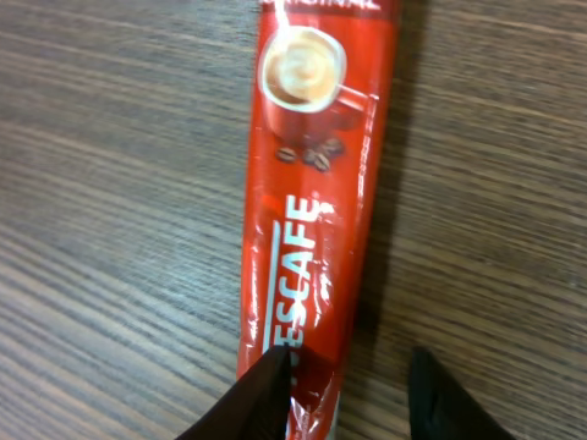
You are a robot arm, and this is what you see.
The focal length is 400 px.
* **the slim red foil snack stick @ column 324, row 60 gripper-relative location:** left by 0.00 meters, up by 0.07 meters, forward by 0.01 meters
